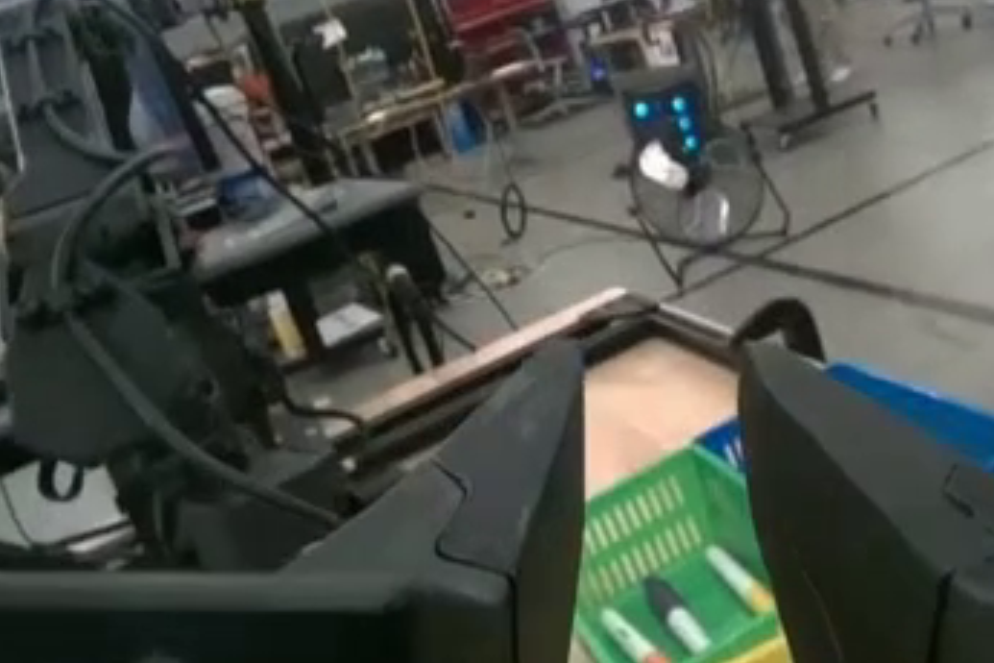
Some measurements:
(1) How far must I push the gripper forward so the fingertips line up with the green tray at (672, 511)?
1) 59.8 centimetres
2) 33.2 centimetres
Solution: 2)
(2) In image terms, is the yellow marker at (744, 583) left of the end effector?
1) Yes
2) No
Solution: 2)
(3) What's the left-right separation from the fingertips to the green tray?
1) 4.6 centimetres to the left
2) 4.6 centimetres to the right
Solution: 2)
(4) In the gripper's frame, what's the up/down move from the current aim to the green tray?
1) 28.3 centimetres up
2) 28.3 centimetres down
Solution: 2)
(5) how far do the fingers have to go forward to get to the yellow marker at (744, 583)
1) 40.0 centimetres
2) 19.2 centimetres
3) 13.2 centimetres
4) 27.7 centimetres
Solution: 4)
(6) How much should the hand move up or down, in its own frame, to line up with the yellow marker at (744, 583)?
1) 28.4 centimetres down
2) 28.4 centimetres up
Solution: 1)
